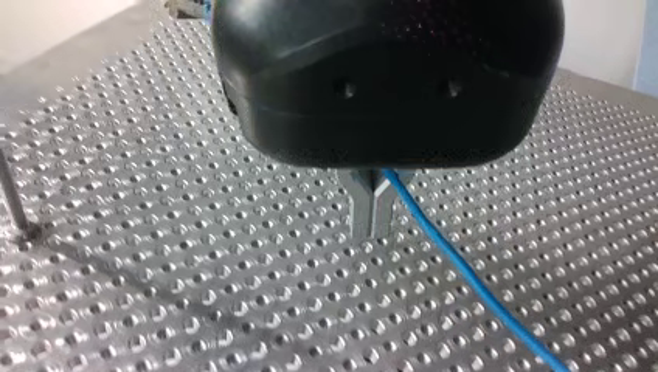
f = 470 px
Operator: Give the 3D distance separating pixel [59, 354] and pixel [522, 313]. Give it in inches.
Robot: 10.8 in.
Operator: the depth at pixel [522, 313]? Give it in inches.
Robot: 12.4 in.
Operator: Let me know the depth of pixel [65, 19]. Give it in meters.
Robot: 0.540 m.
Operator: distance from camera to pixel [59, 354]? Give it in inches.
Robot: 9.4 in.
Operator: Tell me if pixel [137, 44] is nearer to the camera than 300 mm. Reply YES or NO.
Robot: NO.
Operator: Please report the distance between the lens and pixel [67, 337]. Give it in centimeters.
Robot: 24.5 cm.
